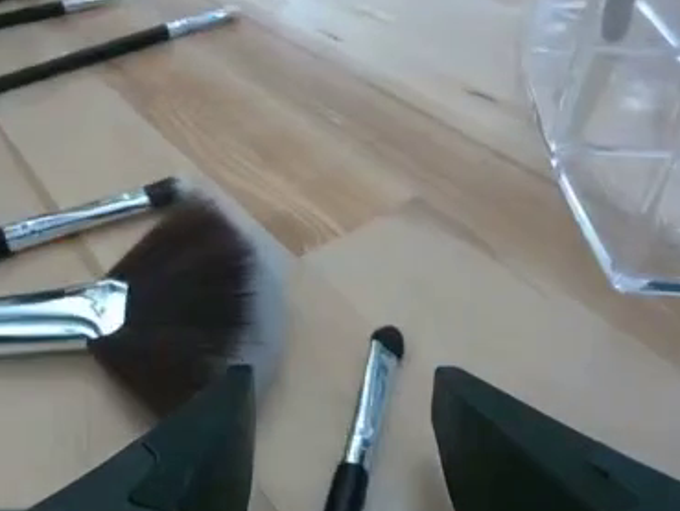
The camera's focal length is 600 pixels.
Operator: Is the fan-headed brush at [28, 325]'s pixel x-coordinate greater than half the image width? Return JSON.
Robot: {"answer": "no"}
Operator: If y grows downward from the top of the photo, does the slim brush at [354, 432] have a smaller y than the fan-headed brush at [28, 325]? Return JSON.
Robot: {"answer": "no"}
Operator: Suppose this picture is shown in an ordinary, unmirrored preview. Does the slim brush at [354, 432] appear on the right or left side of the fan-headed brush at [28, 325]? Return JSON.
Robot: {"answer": "right"}
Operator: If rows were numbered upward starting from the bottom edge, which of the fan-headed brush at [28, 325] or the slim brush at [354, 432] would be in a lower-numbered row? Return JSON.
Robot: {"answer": "the slim brush"}
